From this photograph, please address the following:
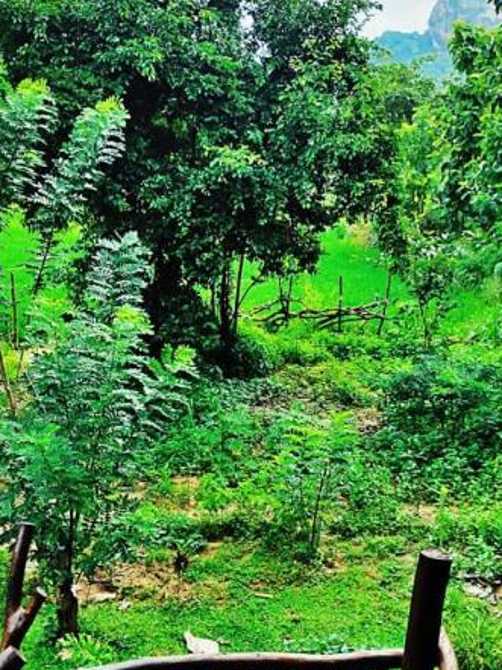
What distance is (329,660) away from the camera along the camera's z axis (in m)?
1.54

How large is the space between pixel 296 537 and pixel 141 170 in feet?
11.9

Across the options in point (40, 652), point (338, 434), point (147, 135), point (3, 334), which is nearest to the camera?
point (40, 652)

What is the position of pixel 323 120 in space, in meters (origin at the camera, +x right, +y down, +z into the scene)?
(0.65, -1.93, 7.29)

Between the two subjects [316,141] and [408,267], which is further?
[408,267]

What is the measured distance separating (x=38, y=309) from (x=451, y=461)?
3818 millimetres

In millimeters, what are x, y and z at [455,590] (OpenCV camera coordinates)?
(1226, 1537, 4476)

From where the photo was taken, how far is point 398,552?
4.99m

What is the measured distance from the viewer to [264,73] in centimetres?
773

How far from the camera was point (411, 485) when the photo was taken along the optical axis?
5910 mm

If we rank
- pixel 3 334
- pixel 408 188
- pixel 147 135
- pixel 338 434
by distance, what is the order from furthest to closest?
pixel 408 188 → pixel 147 135 → pixel 338 434 → pixel 3 334

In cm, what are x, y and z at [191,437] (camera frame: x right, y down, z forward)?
(-52, 90, 651)

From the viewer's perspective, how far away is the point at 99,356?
351 centimetres

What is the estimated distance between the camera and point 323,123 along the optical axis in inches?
287

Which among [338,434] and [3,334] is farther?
[338,434]

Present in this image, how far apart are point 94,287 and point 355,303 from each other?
800 cm

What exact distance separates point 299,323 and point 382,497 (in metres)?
5.19

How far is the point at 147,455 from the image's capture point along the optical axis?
15.4 ft

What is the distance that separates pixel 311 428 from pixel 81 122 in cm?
261

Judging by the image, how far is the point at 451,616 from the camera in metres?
4.16

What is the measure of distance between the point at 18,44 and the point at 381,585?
5.39 m

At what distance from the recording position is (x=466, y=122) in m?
6.35

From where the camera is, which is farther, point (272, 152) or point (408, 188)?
point (408, 188)
